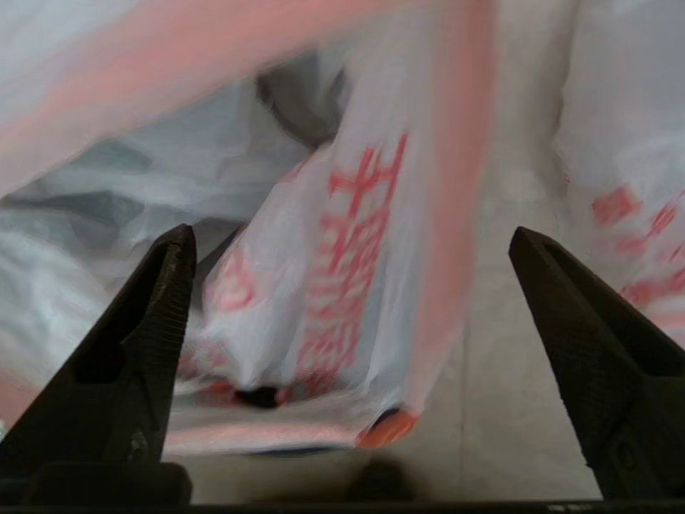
how far away is the surface at (646, 24) from the full trash bag at (662, 178)
(Unit: cm) Answer: They're about 11.0 centimeters apart.
Of the full trash bag at (662, 178) and the surface at (397, 480), which is a longer way from the camera? Answer: The surface at (397, 480).
I need to know if the surface at (524, 442) is closer than 33 centimeters to the camera. True or false? Answer: false
